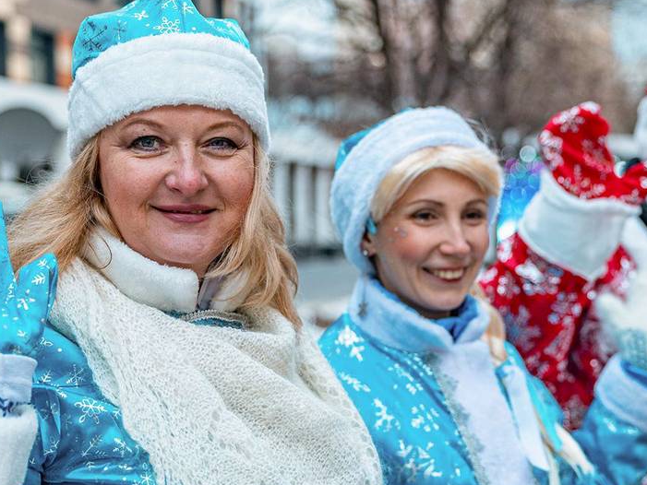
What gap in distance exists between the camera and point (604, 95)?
17995 mm

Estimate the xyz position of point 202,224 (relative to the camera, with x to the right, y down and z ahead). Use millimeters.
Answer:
(-175, -26, 1549)

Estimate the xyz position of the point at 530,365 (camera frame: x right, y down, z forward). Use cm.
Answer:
(50, 30, 250)

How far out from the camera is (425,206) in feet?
6.61

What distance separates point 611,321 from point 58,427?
4.29 feet

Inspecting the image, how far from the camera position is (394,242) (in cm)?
202

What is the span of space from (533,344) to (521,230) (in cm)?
28

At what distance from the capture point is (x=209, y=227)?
5.10ft

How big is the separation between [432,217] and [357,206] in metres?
0.15

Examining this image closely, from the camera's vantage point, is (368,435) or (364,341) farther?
(364,341)

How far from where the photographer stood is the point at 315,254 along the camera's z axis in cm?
3589

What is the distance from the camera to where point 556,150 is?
7.95 ft

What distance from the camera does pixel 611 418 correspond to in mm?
2123

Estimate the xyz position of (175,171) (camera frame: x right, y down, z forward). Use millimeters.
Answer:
(-208, -100, 1515)

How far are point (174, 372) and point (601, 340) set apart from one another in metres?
1.36

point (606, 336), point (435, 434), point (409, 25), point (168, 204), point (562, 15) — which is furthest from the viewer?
point (562, 15)

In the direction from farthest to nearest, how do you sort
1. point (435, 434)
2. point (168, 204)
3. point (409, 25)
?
point (409, 25) > point (435, 434) > point (168, 204)

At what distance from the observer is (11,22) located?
22558 millimetres

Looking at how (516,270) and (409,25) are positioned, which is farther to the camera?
(409,25)

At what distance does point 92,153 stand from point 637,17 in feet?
30.4

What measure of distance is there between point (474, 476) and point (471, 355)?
26 centimetres

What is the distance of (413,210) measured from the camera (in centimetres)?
201
